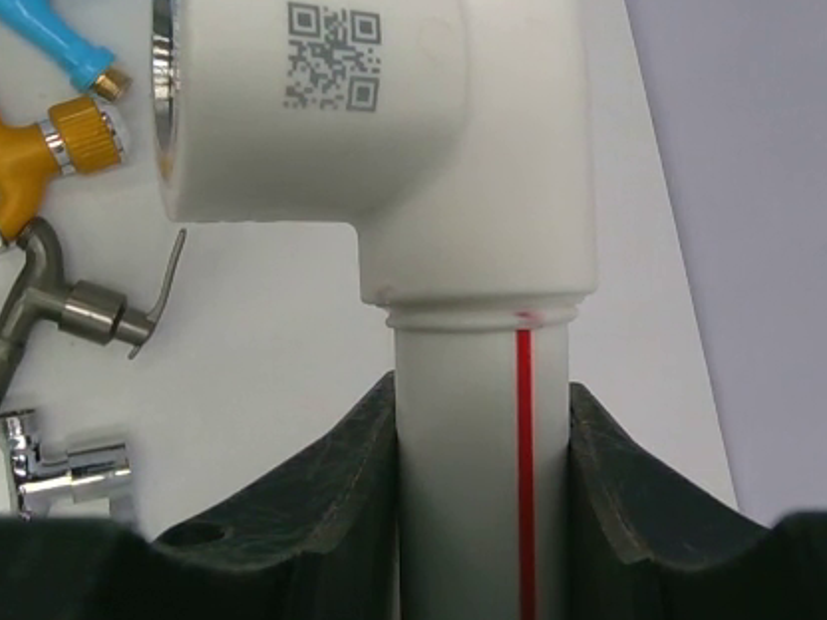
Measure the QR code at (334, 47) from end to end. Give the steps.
Real size ~ 1.1 cm
Opposite edges: (331, 108), (336, 9)
Size in the image = sqrt((336 - 331)**2 + (108 - 9)**2) = 99 px
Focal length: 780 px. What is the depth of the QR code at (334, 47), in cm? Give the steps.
Distance = focal length * real size / size in the image = 780 * 1.1 / 99 = 8.7 cm
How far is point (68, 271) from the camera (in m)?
0.417
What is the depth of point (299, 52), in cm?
8.3
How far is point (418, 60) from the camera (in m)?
0.090
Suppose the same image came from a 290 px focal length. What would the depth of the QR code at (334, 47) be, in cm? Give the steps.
Distance = focal length * real size / size in the image = 290 * 1.1 / 99 = 3.2 cm
